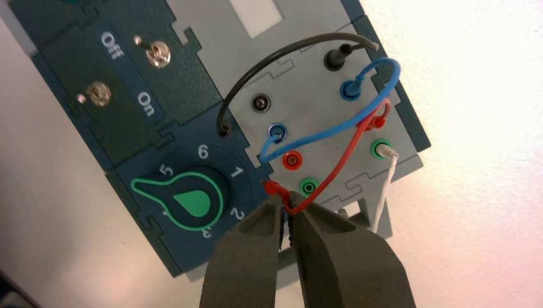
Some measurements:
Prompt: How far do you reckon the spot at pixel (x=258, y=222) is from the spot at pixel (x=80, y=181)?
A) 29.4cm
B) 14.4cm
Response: A

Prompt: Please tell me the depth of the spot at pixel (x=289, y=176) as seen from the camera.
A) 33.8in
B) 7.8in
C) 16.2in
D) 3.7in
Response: B

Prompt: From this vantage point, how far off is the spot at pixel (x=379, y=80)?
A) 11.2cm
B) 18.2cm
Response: B

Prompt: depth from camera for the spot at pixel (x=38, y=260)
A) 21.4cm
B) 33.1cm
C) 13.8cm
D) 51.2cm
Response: B

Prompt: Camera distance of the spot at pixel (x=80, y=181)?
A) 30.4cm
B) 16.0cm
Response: A

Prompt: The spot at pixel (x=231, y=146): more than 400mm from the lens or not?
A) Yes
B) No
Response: B

